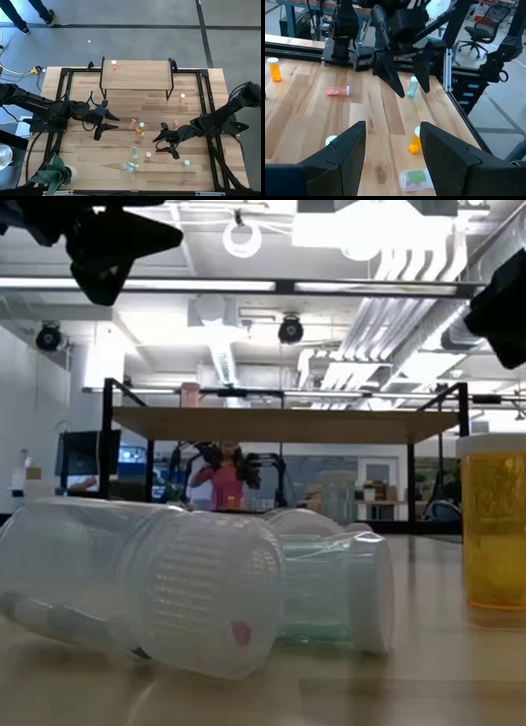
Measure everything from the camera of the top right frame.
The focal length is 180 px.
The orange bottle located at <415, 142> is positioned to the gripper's right.
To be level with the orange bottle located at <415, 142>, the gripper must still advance 21.9 centimeters.
